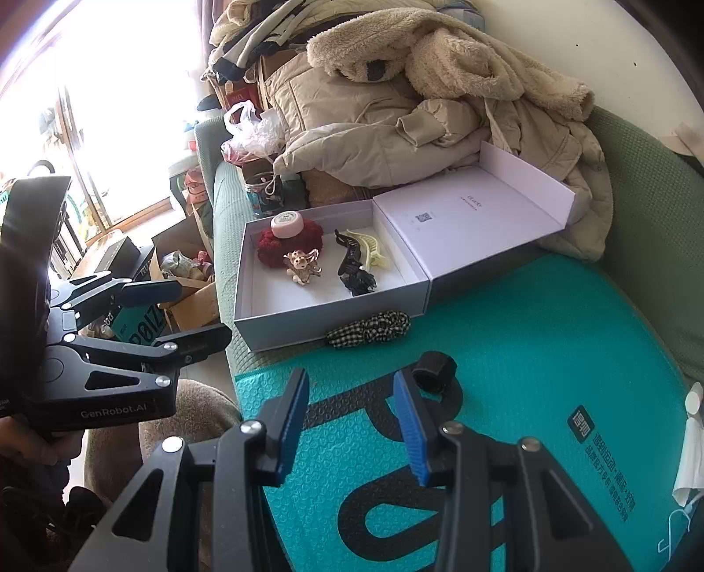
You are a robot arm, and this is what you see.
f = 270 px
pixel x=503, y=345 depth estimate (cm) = 29.3
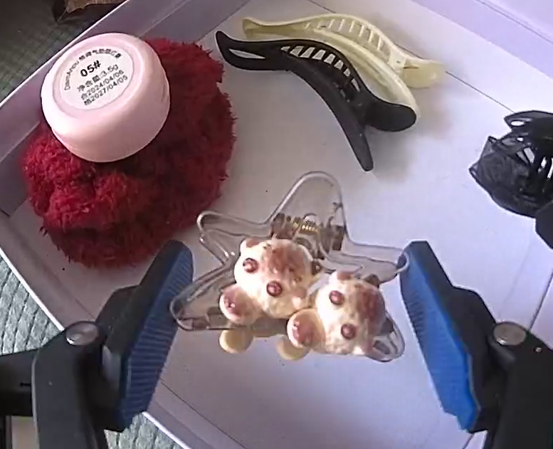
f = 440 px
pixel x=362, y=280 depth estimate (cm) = 9.9
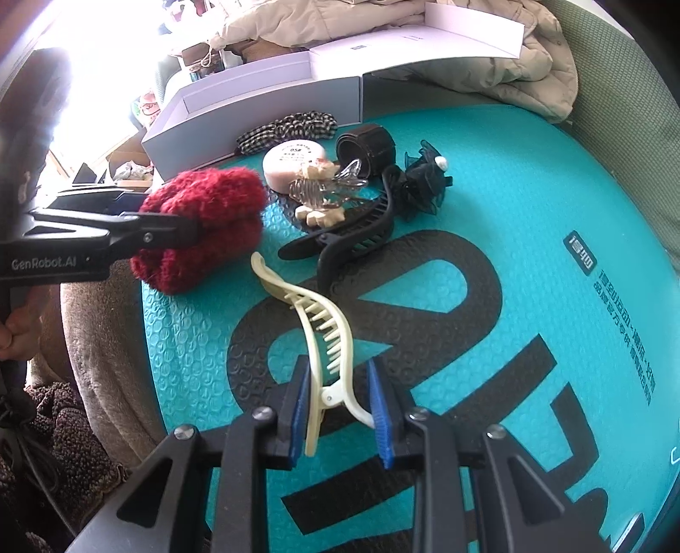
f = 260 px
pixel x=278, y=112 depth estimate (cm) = 20.0
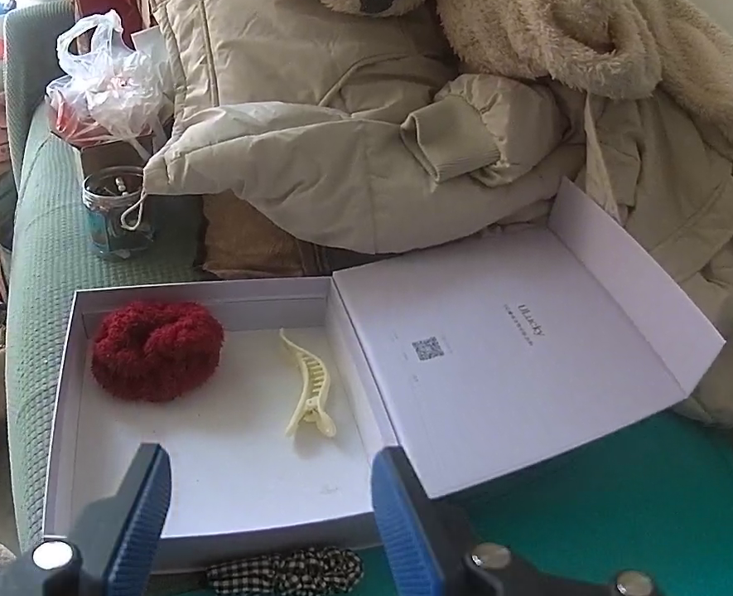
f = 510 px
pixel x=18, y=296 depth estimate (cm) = 46.1
